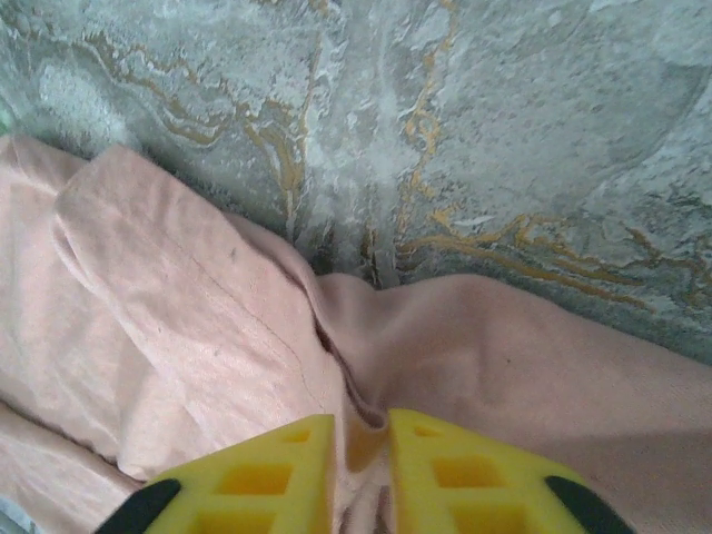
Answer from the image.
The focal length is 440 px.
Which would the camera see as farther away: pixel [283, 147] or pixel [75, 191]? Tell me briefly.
Looks like pixel [75, 191].
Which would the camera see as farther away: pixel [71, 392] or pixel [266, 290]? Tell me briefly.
Looks like pixel [71, 392].
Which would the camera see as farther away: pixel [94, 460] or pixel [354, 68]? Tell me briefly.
Looks like pixel [94, 460].
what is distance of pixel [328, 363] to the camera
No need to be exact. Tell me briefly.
About 12 cm from the camera.
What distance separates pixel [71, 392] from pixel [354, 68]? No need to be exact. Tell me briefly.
Straight line: 29 cm.
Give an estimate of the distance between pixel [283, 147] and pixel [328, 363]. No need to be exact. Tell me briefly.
Straight line: 7 cm.
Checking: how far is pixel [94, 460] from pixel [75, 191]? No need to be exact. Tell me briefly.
Roughly 22 cm.
